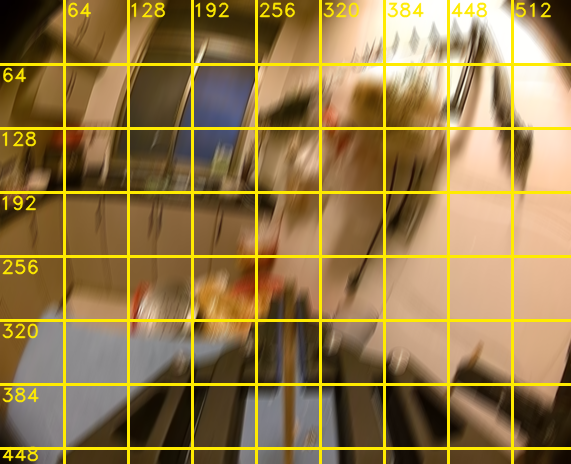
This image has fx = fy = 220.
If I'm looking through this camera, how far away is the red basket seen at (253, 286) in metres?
0.86 m
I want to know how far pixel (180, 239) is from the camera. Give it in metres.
1.20 m
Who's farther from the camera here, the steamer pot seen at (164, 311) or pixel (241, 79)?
Pixel (241, 79)
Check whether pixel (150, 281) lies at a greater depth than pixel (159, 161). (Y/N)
N
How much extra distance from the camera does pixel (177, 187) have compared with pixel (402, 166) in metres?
0.77 m
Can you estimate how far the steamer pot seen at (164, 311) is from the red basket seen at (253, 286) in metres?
0.36 m
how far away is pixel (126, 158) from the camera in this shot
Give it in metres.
1.35 m
